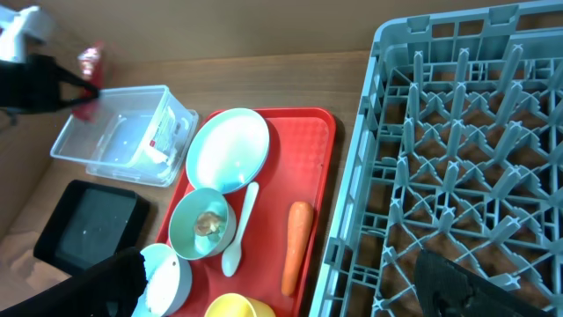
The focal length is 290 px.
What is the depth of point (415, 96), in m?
0.380
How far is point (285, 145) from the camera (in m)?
0.513
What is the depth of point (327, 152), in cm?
45.7
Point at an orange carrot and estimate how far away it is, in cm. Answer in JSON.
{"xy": [300, 223], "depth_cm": 40.7}
